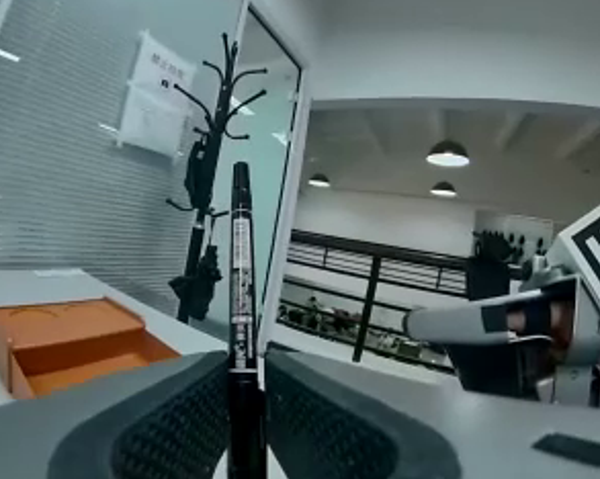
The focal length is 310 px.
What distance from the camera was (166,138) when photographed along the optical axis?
123.2 centimetres

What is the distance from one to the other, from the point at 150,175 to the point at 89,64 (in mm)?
519

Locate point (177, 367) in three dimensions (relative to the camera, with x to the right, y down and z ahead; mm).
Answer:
(-40, 44, 96)

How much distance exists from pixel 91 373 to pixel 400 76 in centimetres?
272.5

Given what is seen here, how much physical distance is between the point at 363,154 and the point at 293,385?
521.3cm

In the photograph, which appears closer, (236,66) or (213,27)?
(213,27)

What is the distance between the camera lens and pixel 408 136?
4838 millimetres

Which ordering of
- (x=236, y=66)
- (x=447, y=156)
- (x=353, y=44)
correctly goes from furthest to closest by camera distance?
1. (x=447, y=156)
2. (x=353, y=44)
3. (x=236, y=66)

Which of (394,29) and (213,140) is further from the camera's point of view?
(394,29)

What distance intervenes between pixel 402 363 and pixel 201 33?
8.749 feet

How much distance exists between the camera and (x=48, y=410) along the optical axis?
0.189ft

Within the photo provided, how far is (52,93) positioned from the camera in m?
0.740

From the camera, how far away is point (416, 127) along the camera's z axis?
478.4 centimetres

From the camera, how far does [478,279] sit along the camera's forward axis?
1.747 meters

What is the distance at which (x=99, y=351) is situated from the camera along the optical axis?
438 mm

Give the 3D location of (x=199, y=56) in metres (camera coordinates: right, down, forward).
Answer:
(-0.474, -0.903, 1.306)

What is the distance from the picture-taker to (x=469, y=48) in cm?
210.6

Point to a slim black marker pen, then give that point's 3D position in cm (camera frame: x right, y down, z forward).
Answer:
[240,291], at (-2.4, 2.1, 12.3)
